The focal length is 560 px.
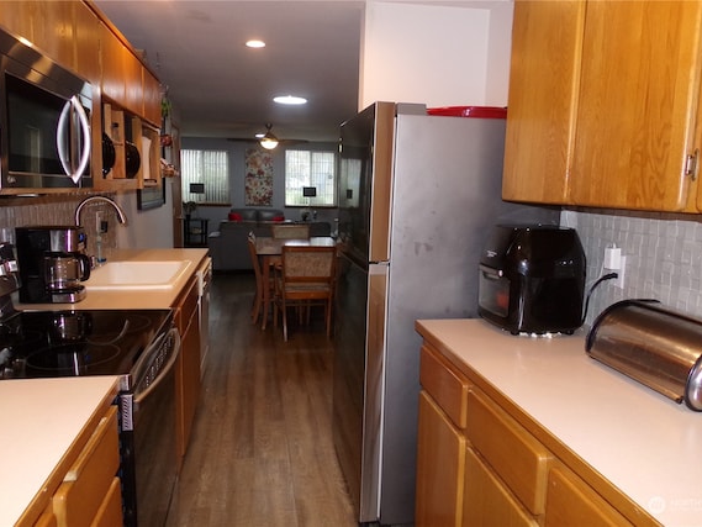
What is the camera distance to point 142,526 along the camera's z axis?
5.09 feet

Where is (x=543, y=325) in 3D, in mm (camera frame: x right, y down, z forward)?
(628, 201, 1821)

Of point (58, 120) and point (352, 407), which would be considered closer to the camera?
point (58, 120)

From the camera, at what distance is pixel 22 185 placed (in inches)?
53.1

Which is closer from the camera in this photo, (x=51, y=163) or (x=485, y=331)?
(x=51, y=163)

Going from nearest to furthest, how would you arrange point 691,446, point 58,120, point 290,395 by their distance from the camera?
point 691,446 → point 58,120 → point 290,395

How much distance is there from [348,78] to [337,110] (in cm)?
216

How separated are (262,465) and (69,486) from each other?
71.7 inches

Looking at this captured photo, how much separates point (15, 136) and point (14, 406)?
24.9 inches

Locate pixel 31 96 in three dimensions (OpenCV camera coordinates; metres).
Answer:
(-0.81, -0.42, 1.40)

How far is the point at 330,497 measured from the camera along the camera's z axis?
2.47m

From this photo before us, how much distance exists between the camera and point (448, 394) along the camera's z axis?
1713 mm

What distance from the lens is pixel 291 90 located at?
540 cm

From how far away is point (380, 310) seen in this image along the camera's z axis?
211 cm

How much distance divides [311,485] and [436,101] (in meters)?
1.96

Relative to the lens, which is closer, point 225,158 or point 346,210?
point 346,210

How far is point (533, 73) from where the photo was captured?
176cm

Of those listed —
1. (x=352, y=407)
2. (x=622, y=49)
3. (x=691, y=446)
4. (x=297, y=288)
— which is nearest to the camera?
(x=691, y=446)

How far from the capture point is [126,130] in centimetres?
282

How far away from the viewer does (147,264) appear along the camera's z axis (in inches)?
121

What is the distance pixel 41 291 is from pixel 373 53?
183 centimetres

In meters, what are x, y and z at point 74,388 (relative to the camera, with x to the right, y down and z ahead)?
(-0.65, 0.29, 1.29)

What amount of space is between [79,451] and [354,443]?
4.67 ft
